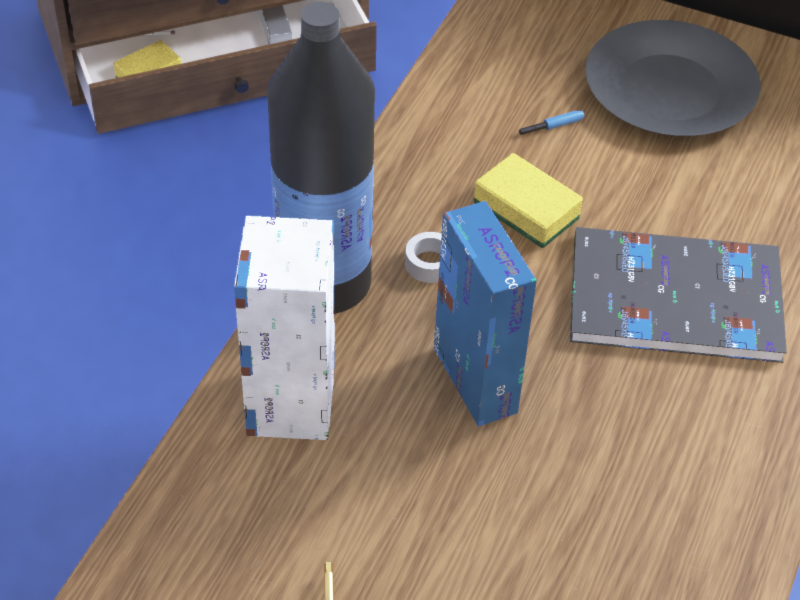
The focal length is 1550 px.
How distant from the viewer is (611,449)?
1.323 metres

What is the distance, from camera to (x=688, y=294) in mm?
1421

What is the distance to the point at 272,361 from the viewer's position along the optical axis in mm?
1242

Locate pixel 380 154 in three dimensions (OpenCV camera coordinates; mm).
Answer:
(-20, -146, 1551)

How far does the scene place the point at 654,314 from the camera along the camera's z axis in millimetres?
1404

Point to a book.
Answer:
(677, 295)

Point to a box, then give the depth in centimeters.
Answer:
(286,326), 120.8 centimeters

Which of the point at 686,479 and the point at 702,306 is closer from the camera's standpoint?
the point at 686,479

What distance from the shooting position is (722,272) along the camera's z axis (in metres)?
1.440

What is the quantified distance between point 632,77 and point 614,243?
0.253 m

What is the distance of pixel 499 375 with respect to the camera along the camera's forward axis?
4.230 feet

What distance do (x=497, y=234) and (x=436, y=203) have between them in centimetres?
27.3

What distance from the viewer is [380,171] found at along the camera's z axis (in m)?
1.536

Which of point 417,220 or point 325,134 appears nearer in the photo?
point 325,134

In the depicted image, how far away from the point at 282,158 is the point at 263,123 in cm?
170.1

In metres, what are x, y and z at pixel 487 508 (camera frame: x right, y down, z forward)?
(0.072, 0.172, 1.281)

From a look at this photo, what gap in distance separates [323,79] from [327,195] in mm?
113

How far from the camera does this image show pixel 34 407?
250.9 centimetres

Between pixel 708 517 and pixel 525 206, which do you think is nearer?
pixel 708 517
